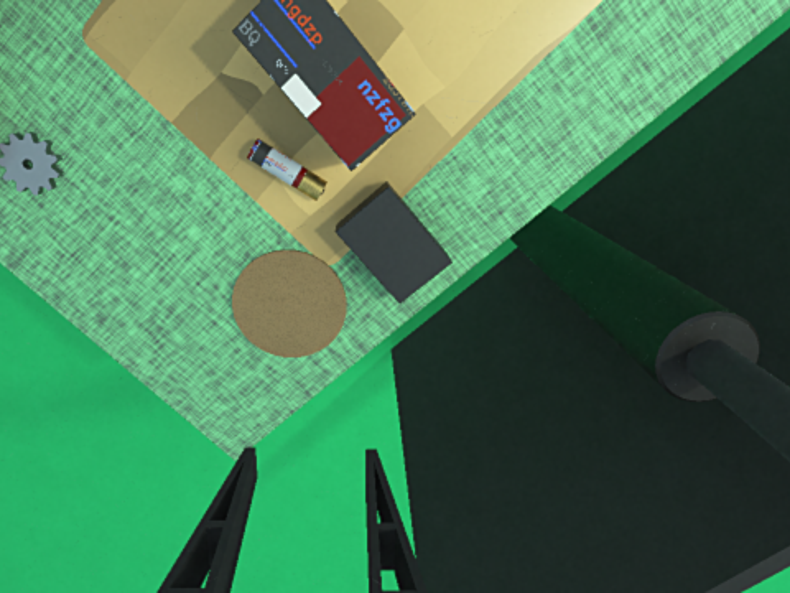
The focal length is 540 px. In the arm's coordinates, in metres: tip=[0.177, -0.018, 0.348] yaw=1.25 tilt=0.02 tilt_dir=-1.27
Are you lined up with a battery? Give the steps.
Battery: pixel (287, 170)
Where the gripper would land: (344, 215)
Gap right in the picture ≈ -0.046 m
Gap up in the picture ≈ 0.040 m
Picture right, in the arm's axes = (cos(yaw), sin(yaw)) = (cos(1.25), sin(1.25)) = (0.315, 0.949)
Picture up, in the arm's axes = (-sin(yaw), cos(yaw)) = (-0.949, 0.315)
Move = gap right × picture right + gap up × picture up = -0.046 × (0.315, 0.949) + 0.040 × (-0.949, 0.315) = (-0.052, -0.031) m
Target = tip + move = (0.177, -0.018) + (-0.052, -0.031) = (0.125, -0.049) m
Length of the move = √((-0.052)² + (-0.031)²) = 0.061 m
Lined up (within 0.02 m)? 0.061 ≥ 0.02, so no
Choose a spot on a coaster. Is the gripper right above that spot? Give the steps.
Coaster: pixel (288, 303)
Where the gripper would land: (344, 215)
Gap right in the picture ≈ -0.049 m
Gap up in the picture ≈ -0.081 m
Picture right, in the arm's axes = (cos(yaw), sin(yaw)) = (cos(1.25), sin(1.25)) = (0.315, 0.949)
Picture up, in the arm's axes = (-sin(yaw), cos(yaw)) = (-0.949, 0.315)
Move = gap right × picture right + gap up × picture up = -0.049 × (0.315, 0.949) + (-0.081) × (-0.949, 0.315) = (0.061, -0.072) m
Target = tip + move = (0.177, -0.018) + (0.061, -0.072) = (0.238, -0.090) m
Length of the move = √(0.061² + (-0.072)²) = 0.094 m
Lined up (within 0.02 m)? 0.094 ≥ 0.02, so no
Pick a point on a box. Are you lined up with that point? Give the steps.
Box: pixel (392, 242)
Where the gripper would land: (344, 215)
Gap right in the picture ≈ 0.040 m
Gap up in the picture ≈ -0.015 m
Picture right, in the arm's axes = (cos(yaw), sin(yaw)) = (cos(1.25), sin(1.25)) = (0.315, 0.949)
Picture up, in the arm's axes = (-sin(yaw), cos(yaw)) = (-0.949, 0.315)
Move = gap right × picture right + gap up × picture up = 0.040 × (0.315, 0.949) + (-0.015) × (-0.949, 0.315) = (0.027, 0.033) m
Target = tip + move = (0.177, -0.018) + (0.027, 0.033) = (0.204, 0.015) m
Length of the move = √(0.027² + 0.033²) = 0.043 m
Lined up (within 0.02 m)? 0.043 ≥ 0.02, so no
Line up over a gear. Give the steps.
Gear: pixel (38, 158)
Where the gripper would land: (344, 215)
Gap right in the picture ≈ -0.249 m
Gap up in the picture ≈ 0.044 m
Picture right, in the arm's axes = (cos(yaw), sin(yaw)) = (cos(1.25), sin(1.25)) = (0.315, 0.949)
Picture up, in the arm's axes = (-sin(yaw), cos(yaw)) = (-0.949, 0.315)
Move = gap right × picture right + gap up × picture up = -0.249 × (0.315, 0.949) + 0.044 × (-0.949, 0.315) = (-0.120, -0.222) m
Target = tip + move = (0.177, -0.018) + (-0.120, -0.222) = (0.057, -0.240) m
Length of the move = √((-0.120)² + (-0.222)²) = 0.252 m
Already lined up (within 0.02 m)? 0.252 ≥ 0.02, so no
